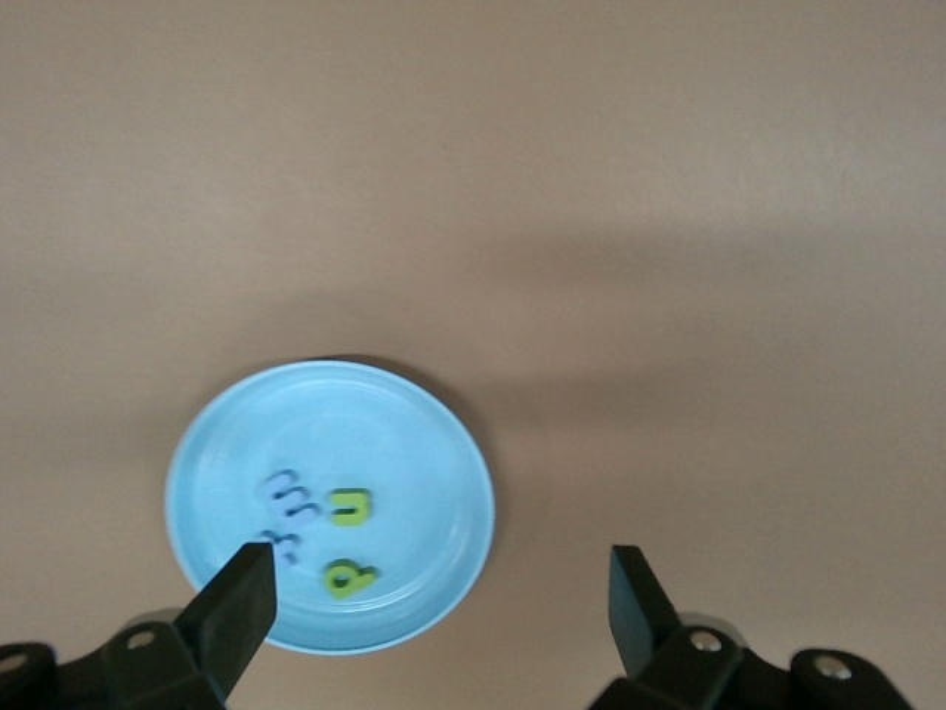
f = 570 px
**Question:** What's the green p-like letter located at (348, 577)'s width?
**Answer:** 0.029 m.

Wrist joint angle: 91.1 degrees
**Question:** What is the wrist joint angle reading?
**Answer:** The wrist joint angle is 91.1 degrees.

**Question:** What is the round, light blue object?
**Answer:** It is a plate.

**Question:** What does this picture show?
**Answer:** A light blue plate holding a few small green and blue letter shapes sits on a plain brownish surface, with two black gripper fingers in view.

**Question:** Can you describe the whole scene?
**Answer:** A round, light blue plate rests on a plain tan-brown surface with soft shadows across it. On the plate are two green letter shapes and some blue ones that nearly blend in with it. Two black gripper fingers reach in from the bottom corners, and the left one overlaps the plate's edge.

